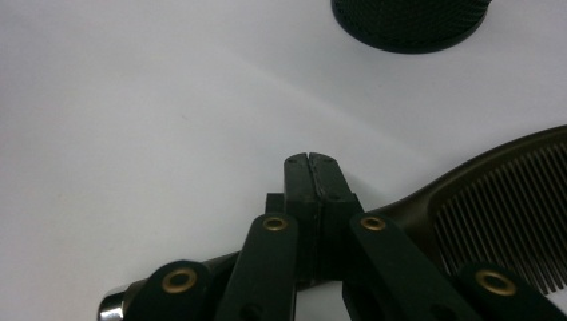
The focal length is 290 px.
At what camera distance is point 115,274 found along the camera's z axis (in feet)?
0.38

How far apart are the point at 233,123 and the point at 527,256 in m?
0.12

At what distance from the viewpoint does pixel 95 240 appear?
0.12 m

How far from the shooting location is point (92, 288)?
4.48 inches

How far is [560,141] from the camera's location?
9.1 centimetres

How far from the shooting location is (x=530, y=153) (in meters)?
0.09

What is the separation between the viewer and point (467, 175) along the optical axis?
88 millimetres

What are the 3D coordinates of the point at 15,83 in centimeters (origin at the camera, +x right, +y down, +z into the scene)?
(-15.6, -4.5, 16.9)

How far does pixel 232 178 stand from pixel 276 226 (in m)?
0.06

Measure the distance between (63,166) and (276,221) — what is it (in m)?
0.13

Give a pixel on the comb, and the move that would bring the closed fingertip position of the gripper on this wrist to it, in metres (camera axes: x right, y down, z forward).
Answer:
(496,201), offset (0.054, 0.006, -0.028)

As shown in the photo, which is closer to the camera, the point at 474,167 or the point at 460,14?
the point at 474,167

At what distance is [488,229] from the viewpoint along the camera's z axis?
8.2 centimetres

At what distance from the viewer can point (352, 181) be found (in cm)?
12.2

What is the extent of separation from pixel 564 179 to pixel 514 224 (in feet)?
0.07

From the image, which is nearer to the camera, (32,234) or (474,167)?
(474,167)

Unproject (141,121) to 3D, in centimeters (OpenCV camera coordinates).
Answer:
(-7.2, -2.0, 14.8)

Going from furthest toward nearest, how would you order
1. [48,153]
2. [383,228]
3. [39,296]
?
1. [48,153]
2. [39,296]
3. [383,228]
